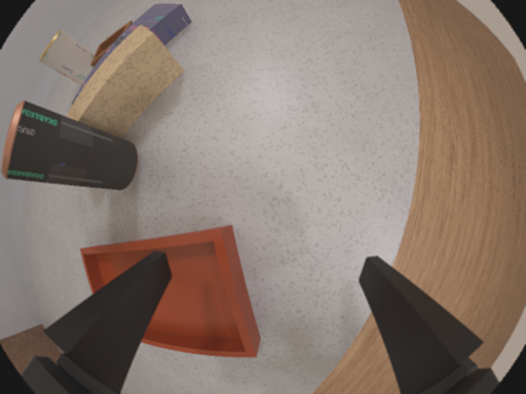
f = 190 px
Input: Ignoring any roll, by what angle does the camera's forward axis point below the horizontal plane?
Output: 82°
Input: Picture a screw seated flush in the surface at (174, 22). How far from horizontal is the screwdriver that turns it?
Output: 0°
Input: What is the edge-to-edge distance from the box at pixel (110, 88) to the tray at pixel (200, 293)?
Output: 87 mm
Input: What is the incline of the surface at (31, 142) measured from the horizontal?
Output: 90°
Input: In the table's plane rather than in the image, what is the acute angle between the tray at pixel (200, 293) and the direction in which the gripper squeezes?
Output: 13°
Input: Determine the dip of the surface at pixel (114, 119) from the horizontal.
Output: 90°
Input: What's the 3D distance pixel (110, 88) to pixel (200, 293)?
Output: 200 mm
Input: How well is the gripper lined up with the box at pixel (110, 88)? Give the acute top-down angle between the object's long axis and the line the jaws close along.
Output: 42°
